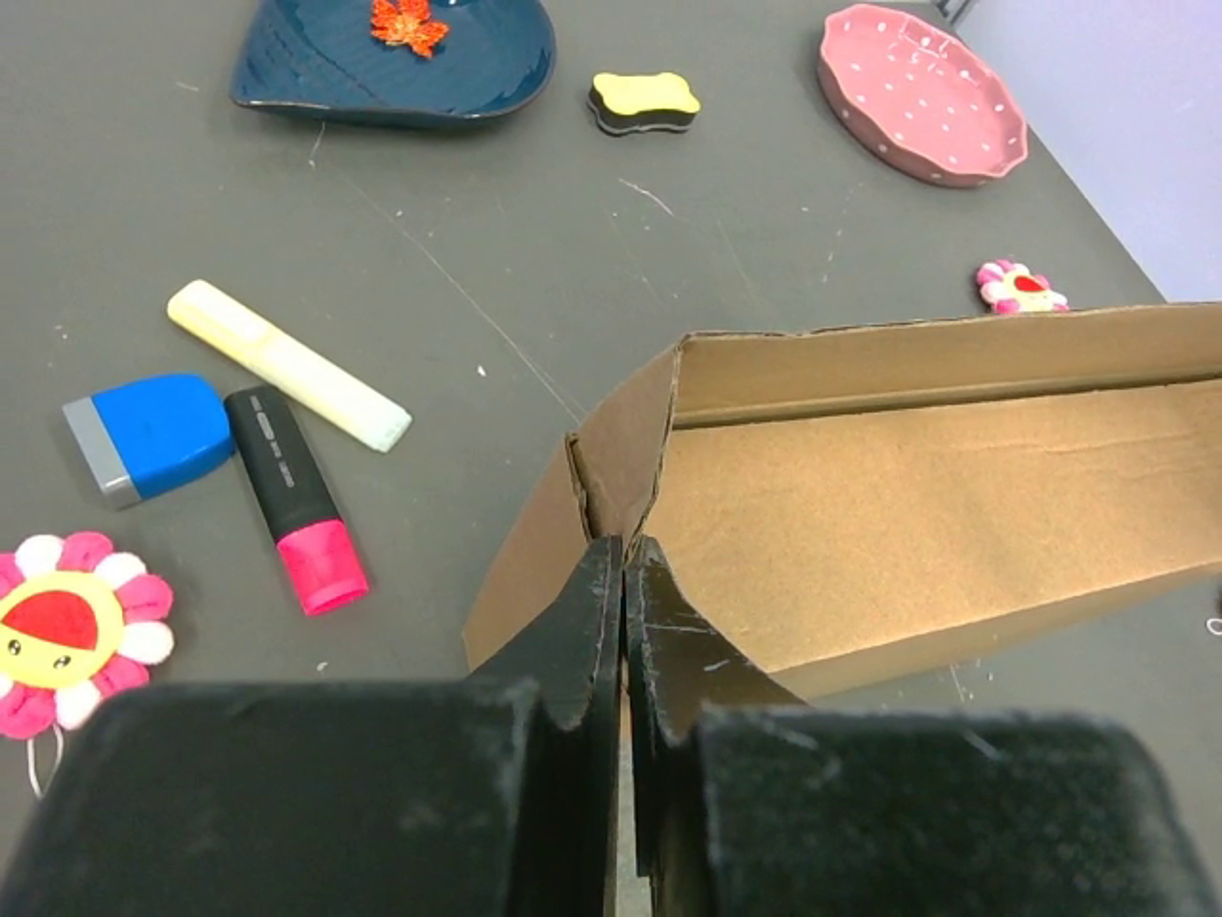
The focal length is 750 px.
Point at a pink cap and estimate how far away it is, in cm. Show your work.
Pixel: (319, 558)
Edge pixels: (307, 528), (339, 604)
Apparent size = sqrt((339 - 307)^2 + (604 - 528)^2) = 82 px
Physical size: about 3.4 cm
Distance from the camera = focal length * physical size / apparent size = 750 * 3.4 / 82 = 31.1 cm
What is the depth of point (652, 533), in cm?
16.9
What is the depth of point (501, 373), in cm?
38.4
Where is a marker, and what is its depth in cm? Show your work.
Pixel: (302, 520)
Edge pixels: (262, 510), (325, 483)
Apparent size = sqrt((325 - 262)^2 + (510 - 483)^2) = 69 px
Physical size: about 2.7 cm
Distance from the camera = focal length * physical size / apparent size = 750 * 2.7 / 69 = 29.3 cm
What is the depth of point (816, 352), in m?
0.16
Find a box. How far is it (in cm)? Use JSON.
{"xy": [884, 501], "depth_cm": 18.8}
